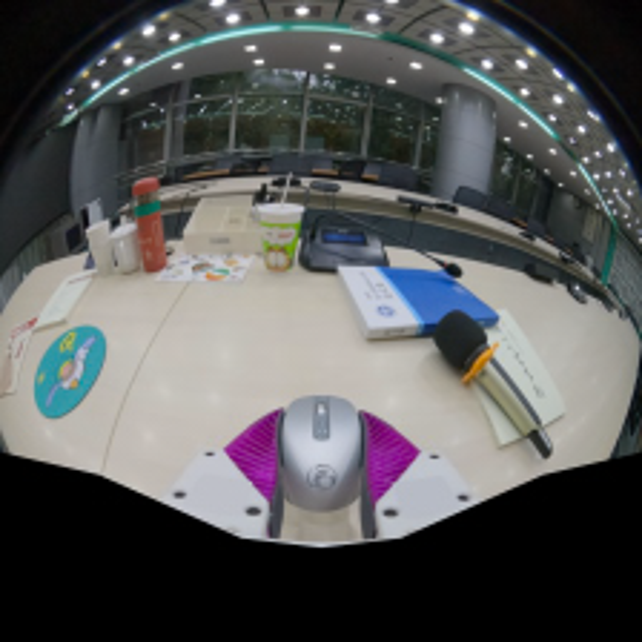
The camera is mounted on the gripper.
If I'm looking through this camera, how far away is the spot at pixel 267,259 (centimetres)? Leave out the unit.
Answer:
48.6
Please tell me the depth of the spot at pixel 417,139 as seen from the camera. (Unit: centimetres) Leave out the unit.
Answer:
422.0
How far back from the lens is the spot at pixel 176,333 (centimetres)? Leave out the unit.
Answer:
34.0
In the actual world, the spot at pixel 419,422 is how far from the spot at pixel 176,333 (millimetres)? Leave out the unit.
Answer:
362
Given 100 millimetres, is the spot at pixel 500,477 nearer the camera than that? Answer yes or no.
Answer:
No
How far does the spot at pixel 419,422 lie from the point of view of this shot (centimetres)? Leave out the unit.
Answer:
26.3
